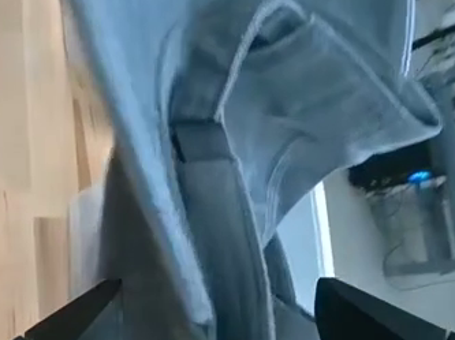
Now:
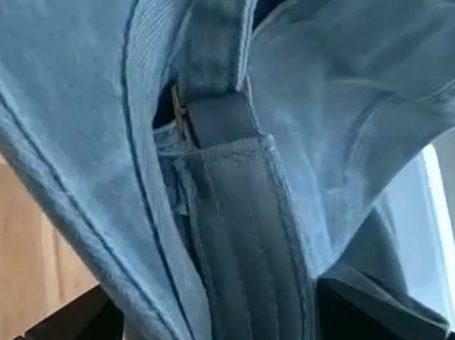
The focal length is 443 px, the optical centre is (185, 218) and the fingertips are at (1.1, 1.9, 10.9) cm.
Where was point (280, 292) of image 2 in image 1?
[242, 282]
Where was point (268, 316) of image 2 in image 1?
[232, 299]
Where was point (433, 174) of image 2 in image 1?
[320, 203]
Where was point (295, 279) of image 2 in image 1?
[254, 271]
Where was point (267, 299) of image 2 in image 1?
[232, 288]
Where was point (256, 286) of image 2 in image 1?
[224, 278]
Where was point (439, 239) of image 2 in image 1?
[322, 259]
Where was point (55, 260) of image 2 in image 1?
out of view
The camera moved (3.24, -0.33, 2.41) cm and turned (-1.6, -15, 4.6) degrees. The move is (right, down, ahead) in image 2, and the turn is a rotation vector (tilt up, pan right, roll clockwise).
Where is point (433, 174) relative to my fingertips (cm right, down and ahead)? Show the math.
Same point in image 1: (320, 203)
Lens distortion: small, but the shift is too small to rely on once the turn is undone
Depth ~ 31.4 cm
Right of the camera = (x - centre x) * depth / focal length = (433 - 185) * 31.4 / 443 = 17.6 cm
Down from the camera = (y - centre y) * depth / focal length = (174 - 218) * 31.4 / 443 = -3.1 cm
Offset = (right, down, depth) - fingertips = (17.6, -3.1, 31.4) - (1.1, 1.9, 10.9) = (16.5, -5.0, 20.5) cm
Between the fingers? no
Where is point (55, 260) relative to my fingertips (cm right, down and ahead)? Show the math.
Same point in image 1: out of view, so can't triangulate
Depth ~ 32.3 cm
Right of the camera = (x - centre x) * depth / focal length = (55 - 185) * 32.3 / 443 = -9.5 cm
Down from the camera = (y - centre y) * depth / focal length = (260 - 218) * 32.3 / 443 = 3.1 cm
Offset = (right, down, depth) - fingertips = (-9.5, 3.1, 32.3) - (1.1, 1.9, 10.9) = (-10.6, 1.2, 21.4) cm
Between the fingers? no
